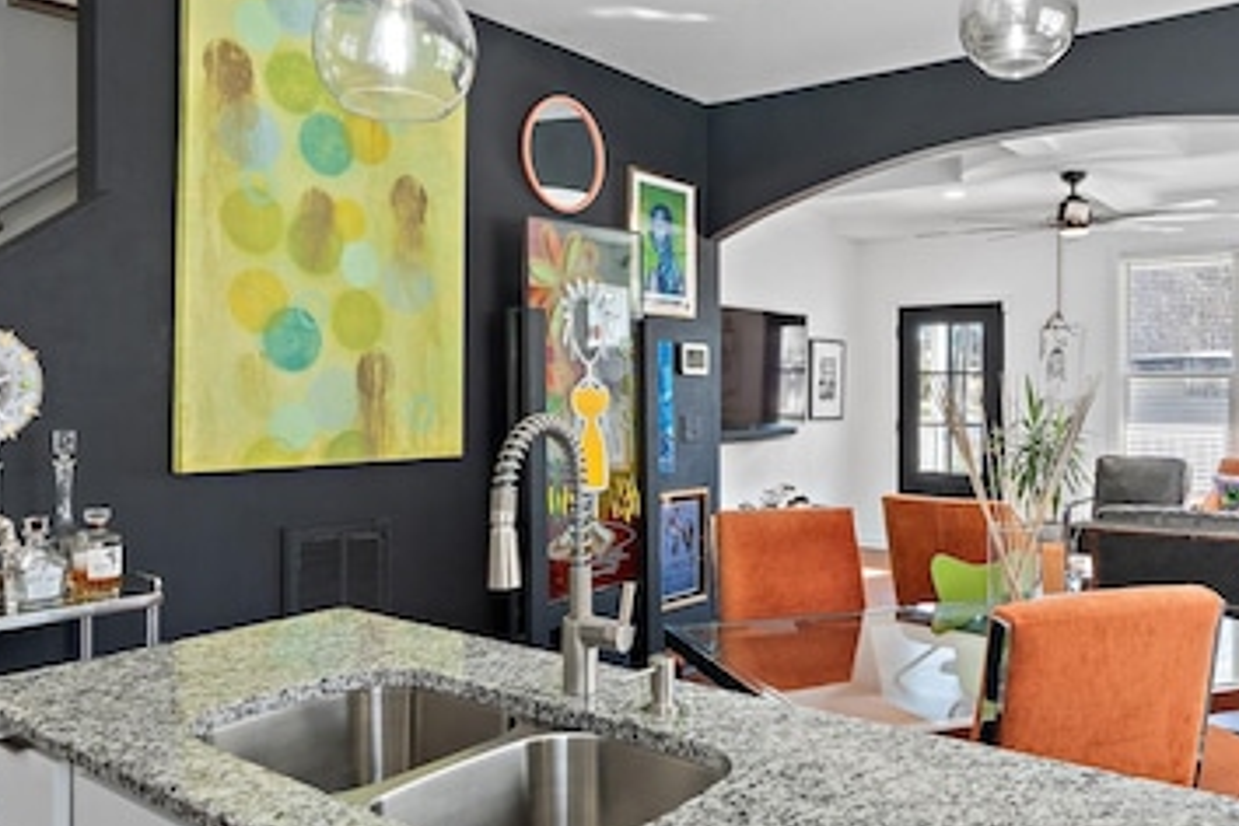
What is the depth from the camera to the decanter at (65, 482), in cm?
247.9
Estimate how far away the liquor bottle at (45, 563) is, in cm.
233.4
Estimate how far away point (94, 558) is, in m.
2.441
